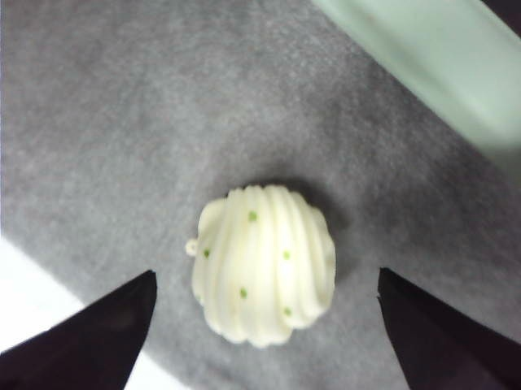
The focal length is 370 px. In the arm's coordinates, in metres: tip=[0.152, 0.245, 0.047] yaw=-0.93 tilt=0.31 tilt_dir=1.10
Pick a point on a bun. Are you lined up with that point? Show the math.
Bun: pixel (265, 272)
Spot straight below the gripper: (270, 281)
Error right in the image: about -0.001 m
Error up in the image: about 0.005 m
Image right, in the arm's axes = (cos(yaw), sin(yaw)) = (cos(-0.93), sin(-0.93)) = (0.598, -0.802)
Image up, in the arm's axes = (-sin(yaw), cos(yaw)) = (0.802, 0.598)
Move = error right * image right + error up * image up = -0.001 * (0.598, -0.802) + 0.005 * (0.802, 0.598) = (0.003, 0.004) m
New position = tip + move = (0.152, 0.245) + (0.003, 0.004) = (0.155, 0.249) m
Length of the move = sqrt(0.003^2 + 0.004^2) = 0.005 m
Lined up (within 0.02 m)? 0.005 < 0.02, so yes
